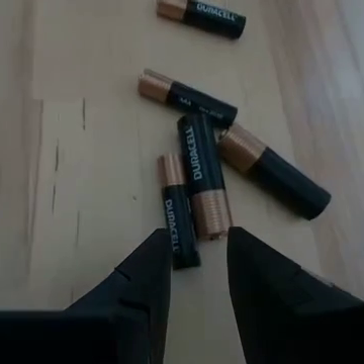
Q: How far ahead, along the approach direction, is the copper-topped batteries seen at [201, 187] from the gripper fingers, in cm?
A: 1.4 centimeters
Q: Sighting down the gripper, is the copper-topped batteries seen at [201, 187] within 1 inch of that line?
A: yes
